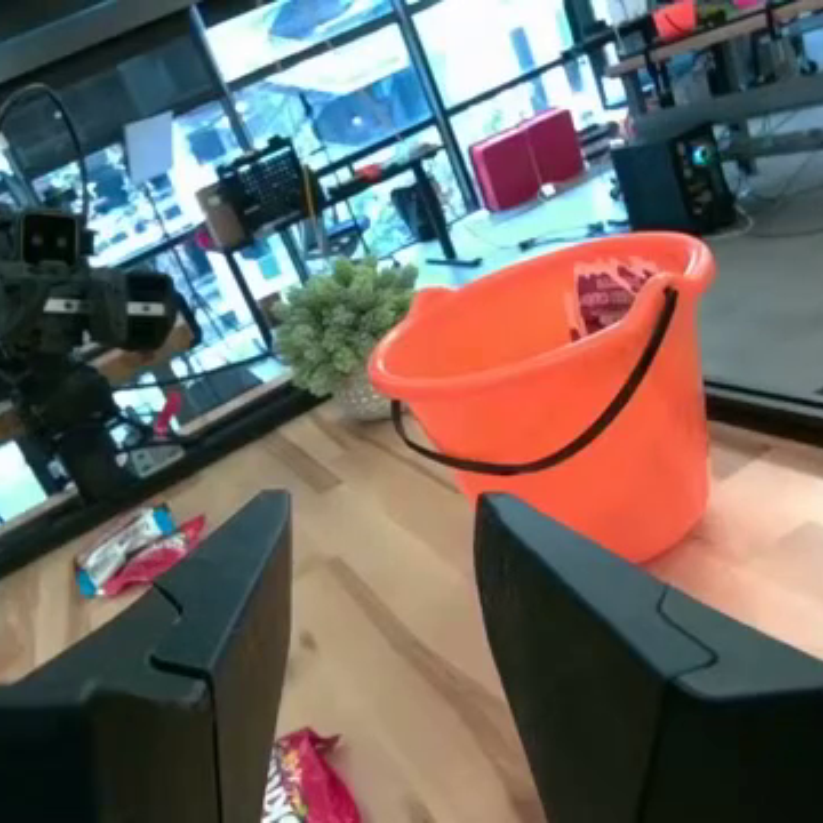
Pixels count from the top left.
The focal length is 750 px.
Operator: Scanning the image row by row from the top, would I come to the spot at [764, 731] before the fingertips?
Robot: No.
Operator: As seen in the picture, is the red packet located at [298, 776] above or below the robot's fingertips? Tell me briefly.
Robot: In the picture, the red packet located at [298, 776] is below the robot's fingertips.
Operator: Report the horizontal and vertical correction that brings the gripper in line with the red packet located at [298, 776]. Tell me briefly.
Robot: 24 mm left and 196 mm down, then it's aligned.
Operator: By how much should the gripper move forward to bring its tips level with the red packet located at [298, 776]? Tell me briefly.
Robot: The red packet located at [298, 776] is 138 mm ahead.
